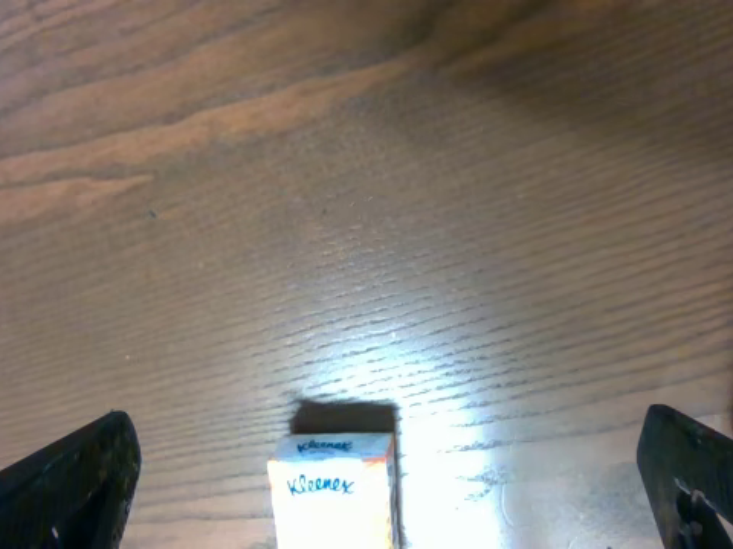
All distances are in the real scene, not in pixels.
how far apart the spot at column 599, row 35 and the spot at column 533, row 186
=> 6.1cm.
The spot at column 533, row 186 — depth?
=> 19.9cm.
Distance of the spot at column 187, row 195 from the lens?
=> 22.9cm.
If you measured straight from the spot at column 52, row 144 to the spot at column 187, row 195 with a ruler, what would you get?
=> 7.2cm.
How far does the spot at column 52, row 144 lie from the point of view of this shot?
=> 23.7cm.
